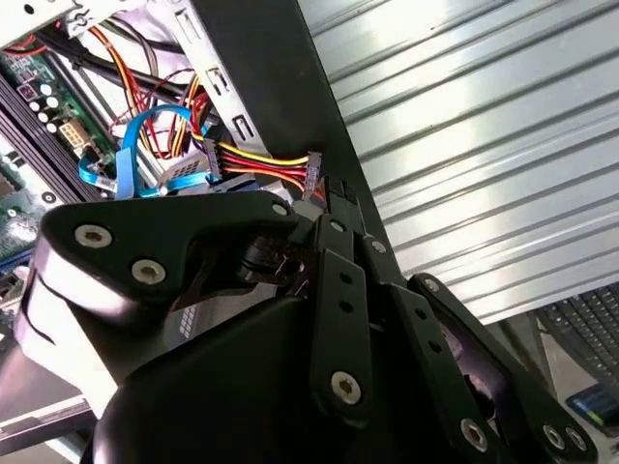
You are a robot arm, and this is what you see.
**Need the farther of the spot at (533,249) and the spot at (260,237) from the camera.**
Looks like the spot at (533,249).

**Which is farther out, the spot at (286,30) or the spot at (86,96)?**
The spot at (86,96), by depth.

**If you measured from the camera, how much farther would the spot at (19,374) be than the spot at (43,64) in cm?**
Close to 5.8 cm.

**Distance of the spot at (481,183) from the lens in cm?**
Somewhere near 39.0 cm.

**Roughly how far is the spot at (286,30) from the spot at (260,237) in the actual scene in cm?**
approx 8.6 cm

